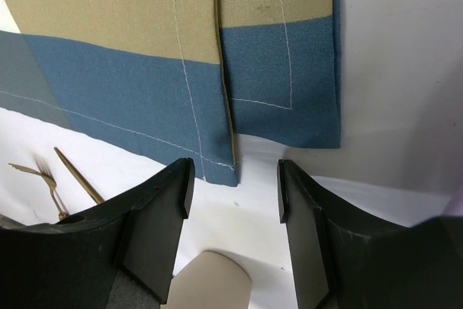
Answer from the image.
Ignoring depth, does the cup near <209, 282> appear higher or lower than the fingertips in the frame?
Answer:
lower
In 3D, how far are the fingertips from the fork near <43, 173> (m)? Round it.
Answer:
roughly 0.29 metres
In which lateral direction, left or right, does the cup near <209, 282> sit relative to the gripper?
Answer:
left
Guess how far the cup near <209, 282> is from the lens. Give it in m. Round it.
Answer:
roughly 0.22 metres
